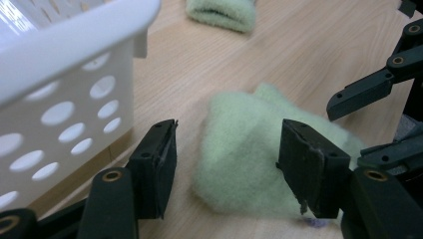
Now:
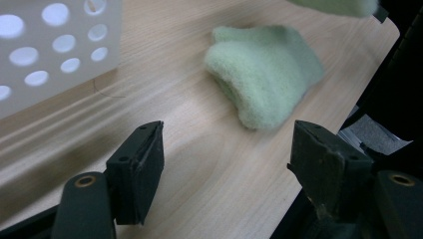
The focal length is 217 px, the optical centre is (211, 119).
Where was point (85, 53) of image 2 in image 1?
[96, 130]
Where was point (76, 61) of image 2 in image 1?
[88, 140]
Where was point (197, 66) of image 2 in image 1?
hidden
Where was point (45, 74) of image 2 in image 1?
[55, 164]
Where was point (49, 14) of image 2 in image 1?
[51, 116]
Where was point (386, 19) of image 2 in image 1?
[415, 12]
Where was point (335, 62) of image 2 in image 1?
[367, 74]
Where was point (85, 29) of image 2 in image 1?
[94, 112]
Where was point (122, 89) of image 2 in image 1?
hidden
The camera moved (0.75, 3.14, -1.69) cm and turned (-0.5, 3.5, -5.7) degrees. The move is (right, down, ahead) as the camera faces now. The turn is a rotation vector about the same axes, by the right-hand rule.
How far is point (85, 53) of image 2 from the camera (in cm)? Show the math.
In image 1: (96, 130)
Lens distortion: small
With the camera's turn undone = (96, 130) rotated by (0.5, -3.5, 5.7) degrees = (78, 116)
Disparity in y = 116 - 53 = 63 px
Pixels from centre = 116 - 119 = -3 px
Depth = (focal length * move down - pixels from centre * move ahead) / disparity = (217 * 3.14 - (-3) * (-1.69)) / 63 = (681.38 - 5.07) / 63 = 676.31 / 63 = 10.7 cm
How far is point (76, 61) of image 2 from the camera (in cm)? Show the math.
In image 1: (88, 140)
Lens distortion: small
With the camera's turn undone = (88, 140) rotated by (0.5, -3.5, 5.7) degrees = (68, 125)
Disparity in y = 125 - 61 = 64 px
Pixels from centre = 125 - 119 = 6 px
Depth = (focal length * move down - pixels from centre * move ahead) / disparity = (217 * 3.14 - 6 * (-1.69)) / 64 = (681.38 - (-10.14)) / 64 = 691.52 / 64 = 10.8 cm
